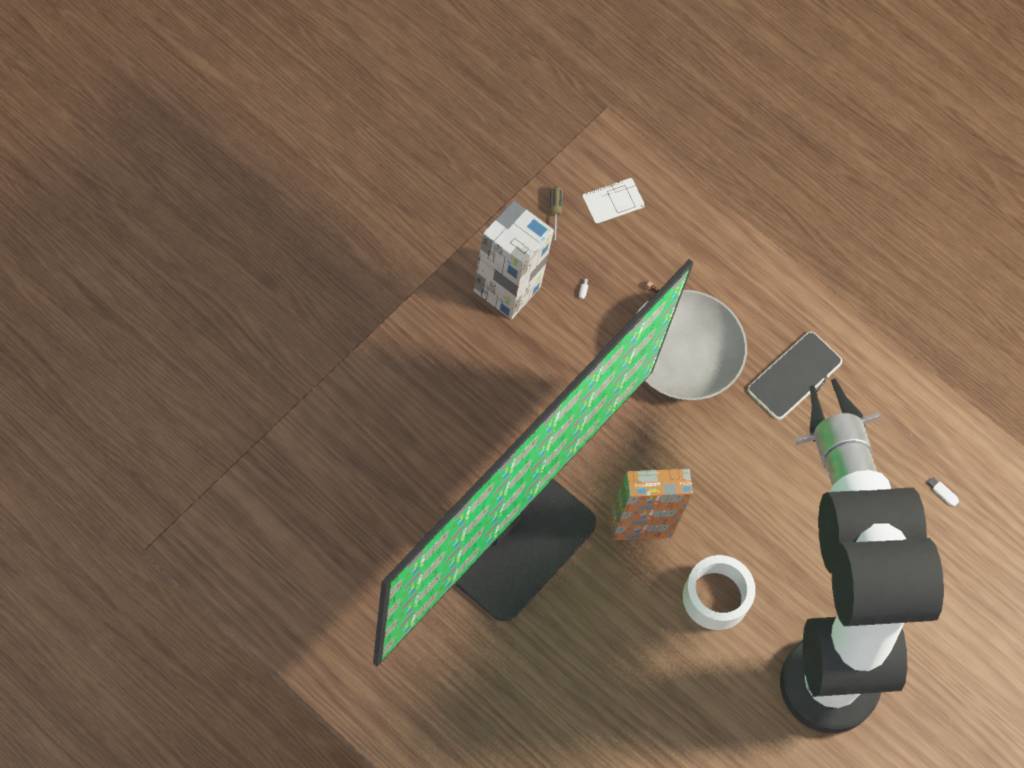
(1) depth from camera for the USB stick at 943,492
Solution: 3.27 m
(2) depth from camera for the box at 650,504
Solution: 3.07 m
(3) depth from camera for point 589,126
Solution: 3.47 m
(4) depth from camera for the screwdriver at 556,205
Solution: 3.39 m
